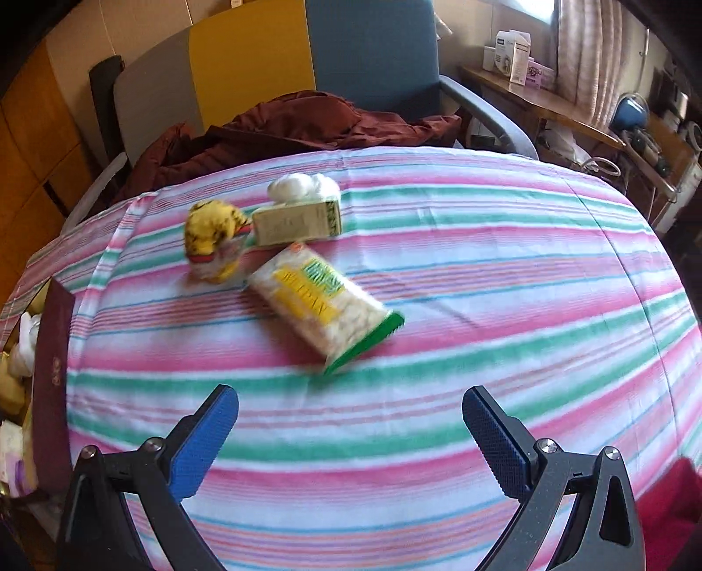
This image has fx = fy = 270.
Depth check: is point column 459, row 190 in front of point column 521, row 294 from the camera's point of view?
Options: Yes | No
No

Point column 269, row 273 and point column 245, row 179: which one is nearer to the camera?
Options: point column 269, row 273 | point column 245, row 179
point column 269, row 273

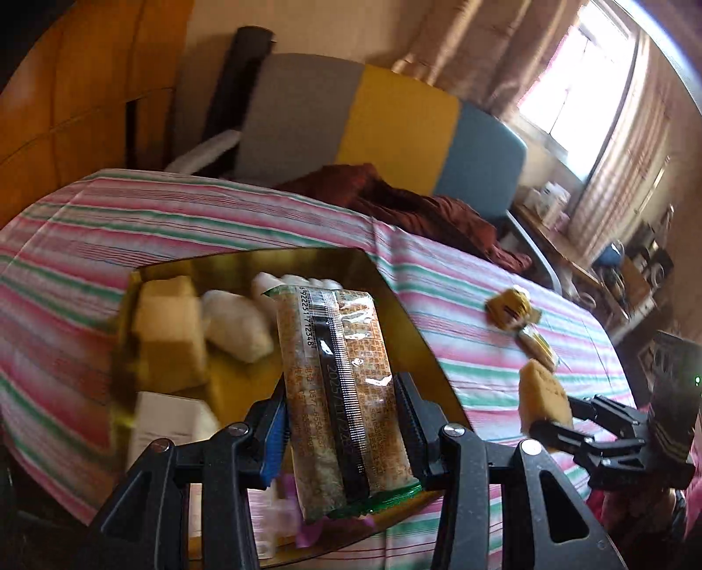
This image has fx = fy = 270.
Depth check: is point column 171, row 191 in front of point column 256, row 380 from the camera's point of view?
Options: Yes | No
No

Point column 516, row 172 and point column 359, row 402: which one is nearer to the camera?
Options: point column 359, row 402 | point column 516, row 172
point column 359, row 402

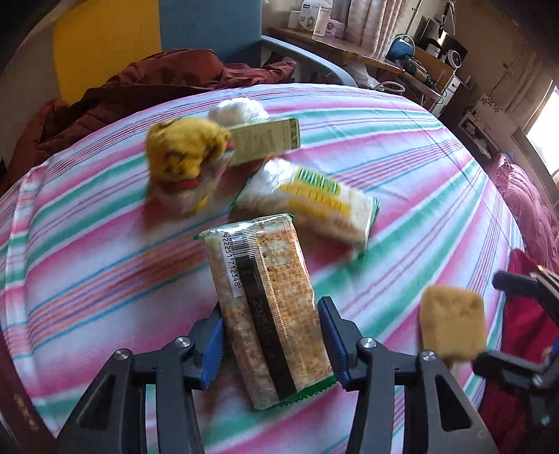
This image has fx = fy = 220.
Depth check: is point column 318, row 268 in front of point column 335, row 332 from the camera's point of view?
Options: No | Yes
No

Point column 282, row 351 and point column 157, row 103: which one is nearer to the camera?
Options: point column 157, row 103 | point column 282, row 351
point column 282, row 351

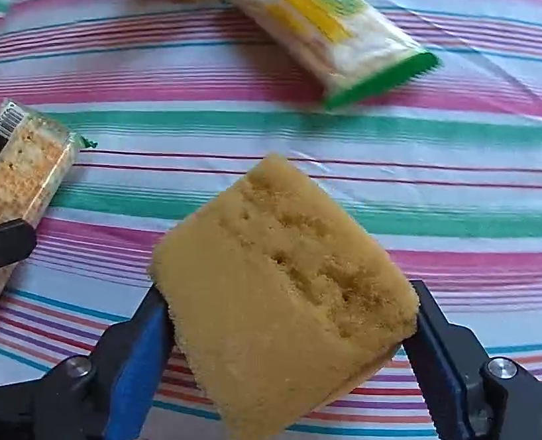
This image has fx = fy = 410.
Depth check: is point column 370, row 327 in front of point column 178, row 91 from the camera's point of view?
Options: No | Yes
Yes

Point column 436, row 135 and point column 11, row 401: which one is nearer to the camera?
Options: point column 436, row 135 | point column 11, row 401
point column 11, row 401

